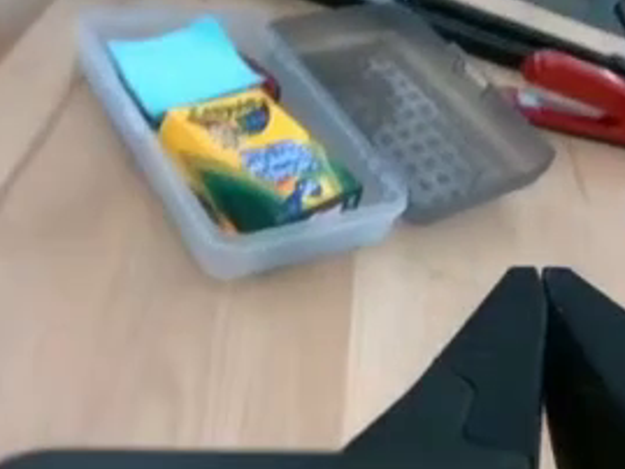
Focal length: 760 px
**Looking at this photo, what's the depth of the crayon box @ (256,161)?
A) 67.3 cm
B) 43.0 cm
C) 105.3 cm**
B) 43.0 cm

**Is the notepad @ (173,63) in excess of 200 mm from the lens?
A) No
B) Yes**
B) Yes

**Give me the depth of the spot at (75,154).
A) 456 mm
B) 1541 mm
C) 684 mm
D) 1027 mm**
A) 456 mm

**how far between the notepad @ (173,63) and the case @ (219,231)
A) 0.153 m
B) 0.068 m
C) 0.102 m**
A) 0.153 m

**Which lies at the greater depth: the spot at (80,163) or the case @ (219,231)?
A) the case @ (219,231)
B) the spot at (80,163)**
B) the spot at (80,163)

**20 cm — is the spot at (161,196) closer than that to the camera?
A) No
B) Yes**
A) No

